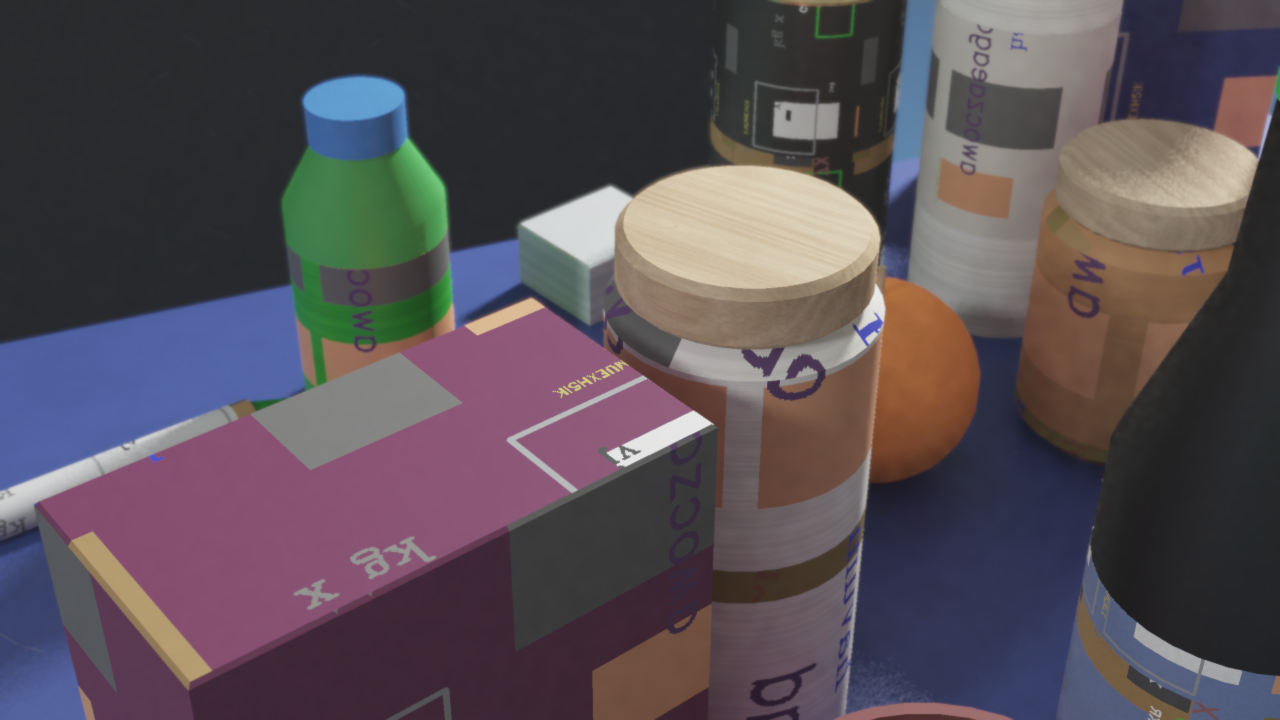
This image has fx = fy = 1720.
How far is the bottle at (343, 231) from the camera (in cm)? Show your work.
True size ≈ 4.9 cm
Edges: (286, 239), (446, 219)
Apparent size = √((446 - 286)² + (239 - 219)²) = 161 px
Depth = focal length · true size / apparent size = 1720 · 4.9 / 161 = 52.3 cm
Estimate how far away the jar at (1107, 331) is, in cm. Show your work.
True size ≈ 10.8 cm
Edges: (1072, 456), (1168, 121)
Apparent size = √((1168 - 1072)² + (456 - 121)²) = 348 px
Depth = focal length · true size / apparent size = 1720 · 10.8 / 348 = 53.4 cm
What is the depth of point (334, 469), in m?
0.307
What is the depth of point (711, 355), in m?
0.361
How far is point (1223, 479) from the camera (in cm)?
29.8
